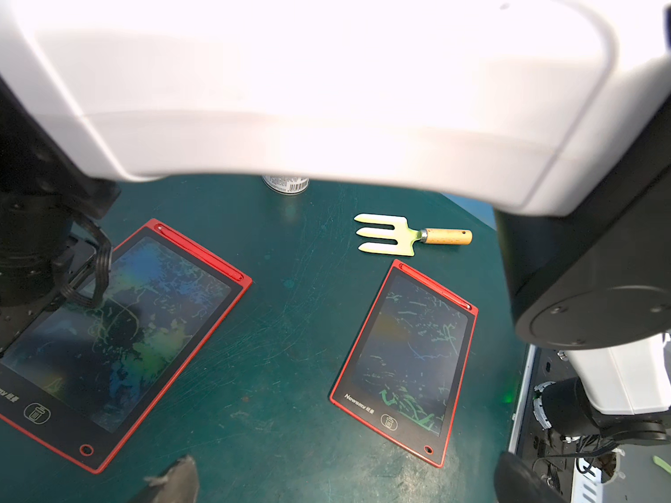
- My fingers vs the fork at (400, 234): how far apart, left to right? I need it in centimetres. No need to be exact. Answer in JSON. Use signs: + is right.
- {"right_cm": 9}
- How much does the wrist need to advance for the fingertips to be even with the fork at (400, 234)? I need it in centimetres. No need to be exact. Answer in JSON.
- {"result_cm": 39}
